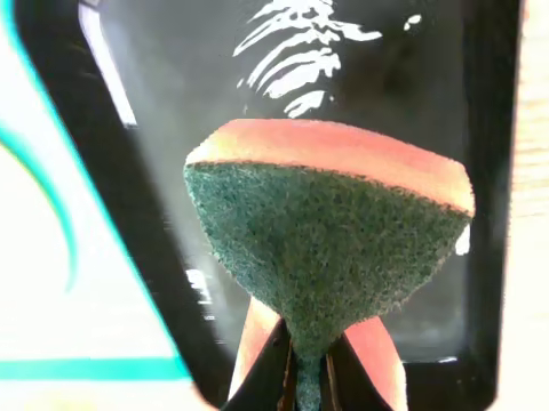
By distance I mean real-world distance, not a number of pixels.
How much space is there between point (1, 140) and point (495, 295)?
286 mm

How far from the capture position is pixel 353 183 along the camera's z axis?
2.48 inches

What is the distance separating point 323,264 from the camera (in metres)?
0.071

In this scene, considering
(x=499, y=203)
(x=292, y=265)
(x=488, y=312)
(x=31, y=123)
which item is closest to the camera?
(x=292, y=265)

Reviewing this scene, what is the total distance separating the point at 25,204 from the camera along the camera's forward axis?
0.826 ft

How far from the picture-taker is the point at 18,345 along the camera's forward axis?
0.333m

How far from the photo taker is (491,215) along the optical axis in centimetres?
16.3

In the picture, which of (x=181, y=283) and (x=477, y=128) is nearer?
(x=477, y=128)

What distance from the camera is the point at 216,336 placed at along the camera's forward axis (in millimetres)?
271

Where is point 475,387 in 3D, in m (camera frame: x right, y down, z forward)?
(0.122, 0.111, 0.215)

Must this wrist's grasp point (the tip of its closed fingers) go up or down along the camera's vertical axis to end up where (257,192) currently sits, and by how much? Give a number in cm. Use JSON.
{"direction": "up", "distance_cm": 3.7}

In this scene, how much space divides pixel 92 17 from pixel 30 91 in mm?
61

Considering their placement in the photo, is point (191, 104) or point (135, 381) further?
point (135, 381)

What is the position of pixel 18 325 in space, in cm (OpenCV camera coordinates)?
(-20.7, 9.8, 31.9)

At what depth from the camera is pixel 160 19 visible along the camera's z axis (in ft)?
0.575

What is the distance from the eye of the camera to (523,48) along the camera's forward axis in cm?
15.1

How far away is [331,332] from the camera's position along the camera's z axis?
0.255ft

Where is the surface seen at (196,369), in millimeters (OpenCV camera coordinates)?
(-52, 111, 255)

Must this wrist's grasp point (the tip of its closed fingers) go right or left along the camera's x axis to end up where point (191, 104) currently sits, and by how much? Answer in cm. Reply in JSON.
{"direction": "left", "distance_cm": 5.0}

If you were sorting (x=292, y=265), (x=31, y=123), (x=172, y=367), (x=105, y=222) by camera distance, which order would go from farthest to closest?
1. (x=172, y=367)
2. (x=105, y=222)
3. (x=31, y=123)
4. (x=292, y=265)

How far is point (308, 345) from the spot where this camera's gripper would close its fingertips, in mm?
16

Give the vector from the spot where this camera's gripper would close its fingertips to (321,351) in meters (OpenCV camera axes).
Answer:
(0.002, -0.003, -0.015)

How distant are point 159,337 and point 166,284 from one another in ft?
0.277

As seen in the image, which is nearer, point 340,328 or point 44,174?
point 340,328

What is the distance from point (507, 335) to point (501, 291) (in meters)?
0.088

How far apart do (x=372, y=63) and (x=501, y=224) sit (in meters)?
0.092
